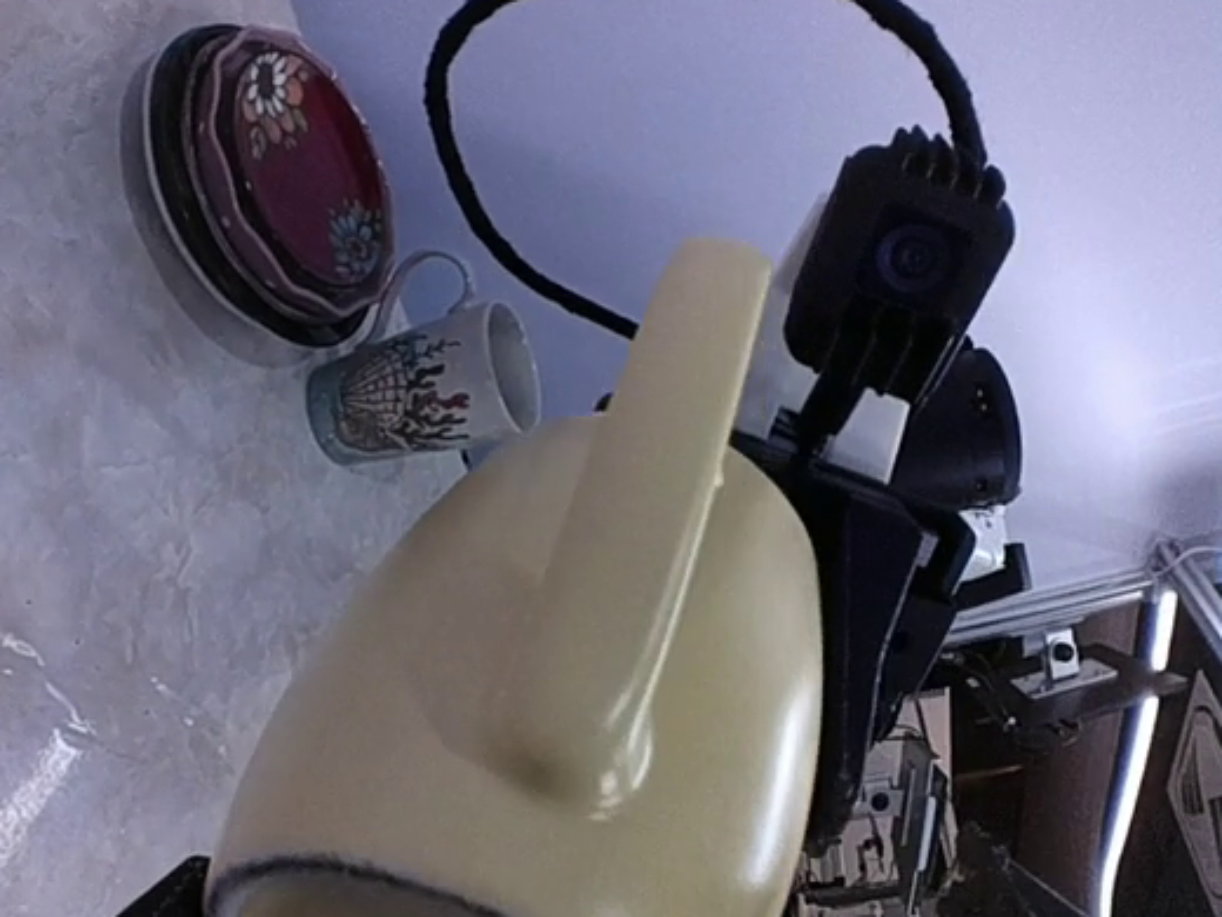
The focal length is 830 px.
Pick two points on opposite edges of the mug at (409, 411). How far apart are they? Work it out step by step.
Real span ≈ 15.1 cm
Edges: (347, 464), (518, 320)
Apparent span = √((518 - 347)² + (464 - 320)²) = 224 px
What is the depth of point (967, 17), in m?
0.578
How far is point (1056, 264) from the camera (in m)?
0.672
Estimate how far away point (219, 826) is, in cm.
37.1
